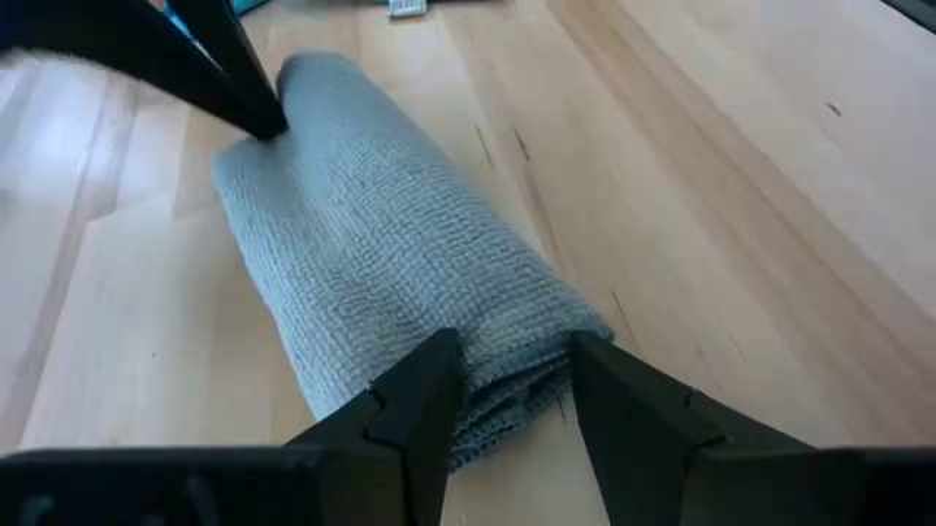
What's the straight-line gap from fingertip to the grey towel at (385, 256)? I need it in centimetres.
4.0 centimetres.
